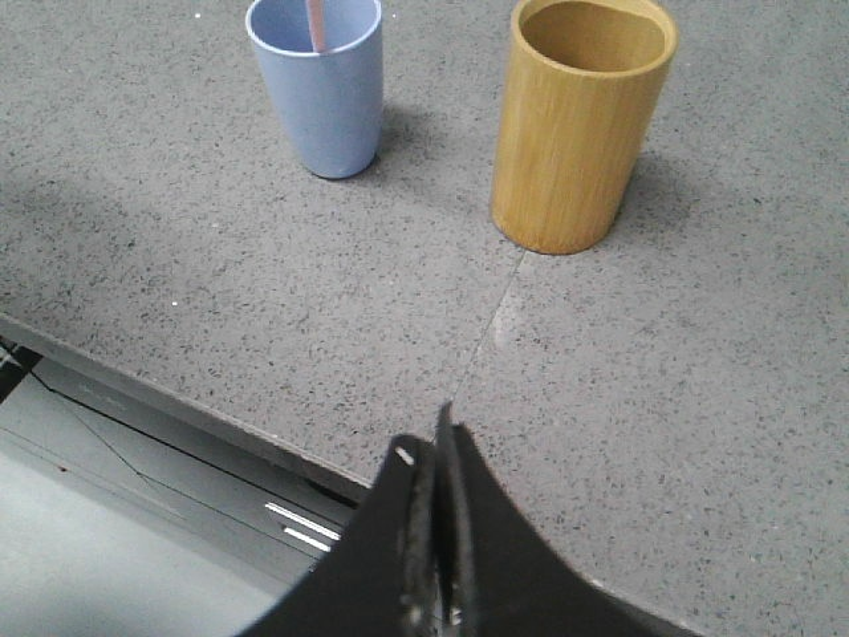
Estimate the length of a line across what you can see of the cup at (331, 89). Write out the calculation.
True size ≈ 6.9 cm
Edges: (268, 89), (382, 89)
Size in the image = 382 − 268 = 114 px
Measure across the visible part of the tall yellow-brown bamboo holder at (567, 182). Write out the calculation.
True size ≈ 7.5 cm
Edges: (501, 116), (645, 132)
Size in the image = √((645 − 501)² + (132 − 116)²) = 145 px
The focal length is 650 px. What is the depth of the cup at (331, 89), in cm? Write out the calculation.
Depth = focal length × true size / size in the image = 650 × 6.9 / 114 = 39.3 cm
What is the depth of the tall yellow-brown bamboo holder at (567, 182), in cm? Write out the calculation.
Depth = focal length × true size / size in the image = 650 × 7.5 / 145 = 33.6 cm
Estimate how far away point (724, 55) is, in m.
0.525
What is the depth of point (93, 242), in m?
0.423
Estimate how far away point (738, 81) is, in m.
0.504
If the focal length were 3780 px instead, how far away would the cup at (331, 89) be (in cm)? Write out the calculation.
Depth = focal length × true size / size in the image = 3780 × 6.9 / 114 = 228.8 cm
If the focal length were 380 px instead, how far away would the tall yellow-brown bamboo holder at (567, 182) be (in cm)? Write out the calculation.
Depth = focal length × true size / size in the image = 380 × 7.5 / 145 = 19.7 cm
